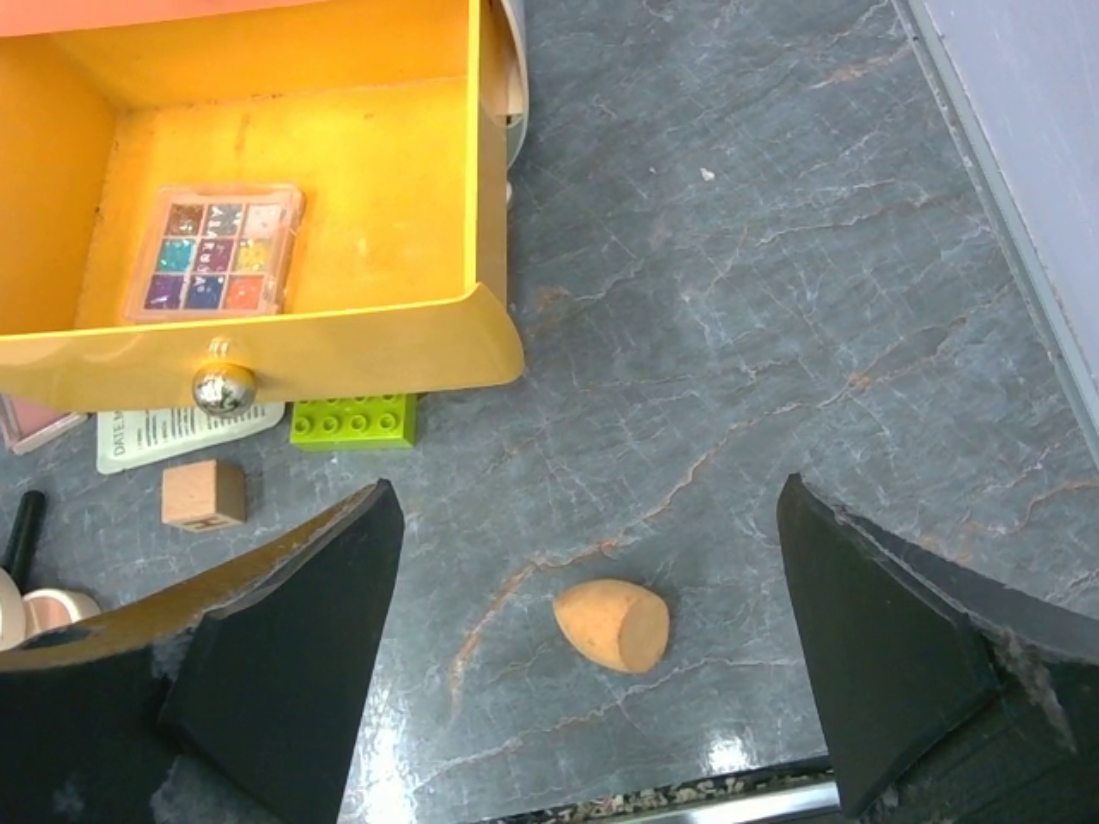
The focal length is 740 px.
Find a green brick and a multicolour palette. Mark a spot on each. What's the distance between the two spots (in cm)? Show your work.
Green brick: at (344, 421), depth ≈ 40.0 cm
Multicolour palette: at (222, 227), depth ≈ 34.8 cm
Offset across the image ≈ 10.0 cm
Depth offset = 40.0 - 34.8 = 5.2 cm
Total distance = √(offset across the image² + depth offset²) = √(10.0² + 5.2²) = 11.3 cm
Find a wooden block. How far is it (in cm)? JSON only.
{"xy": [201, 496], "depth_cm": 38.3}
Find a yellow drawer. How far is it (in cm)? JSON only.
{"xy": [339, 98], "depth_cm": 37.1}
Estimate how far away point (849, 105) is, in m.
0.459
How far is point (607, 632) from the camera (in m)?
0.333
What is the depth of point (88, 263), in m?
0.353
